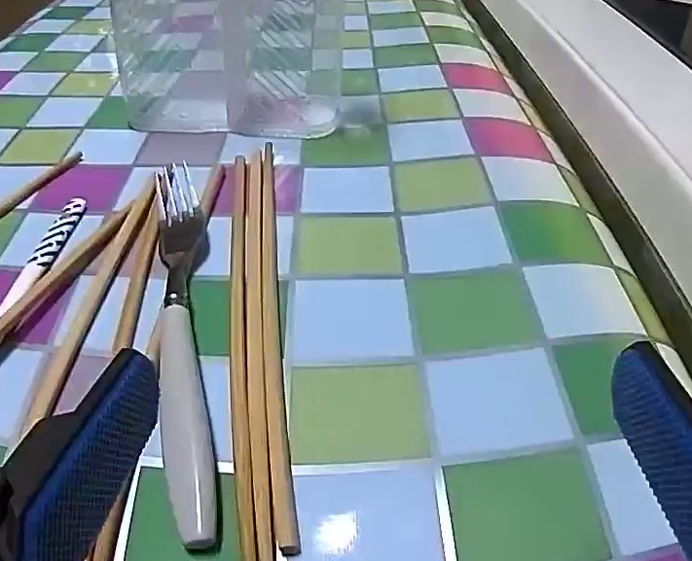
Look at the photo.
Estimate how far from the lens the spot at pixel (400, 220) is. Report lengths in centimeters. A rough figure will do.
30
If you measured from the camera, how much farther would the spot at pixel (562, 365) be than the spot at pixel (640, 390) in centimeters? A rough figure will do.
13
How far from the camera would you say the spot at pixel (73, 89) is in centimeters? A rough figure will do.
42
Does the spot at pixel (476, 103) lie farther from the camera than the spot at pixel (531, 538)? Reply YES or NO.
YES
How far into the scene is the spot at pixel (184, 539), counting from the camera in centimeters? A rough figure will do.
17
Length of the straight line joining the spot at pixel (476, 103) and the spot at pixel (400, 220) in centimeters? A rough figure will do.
14
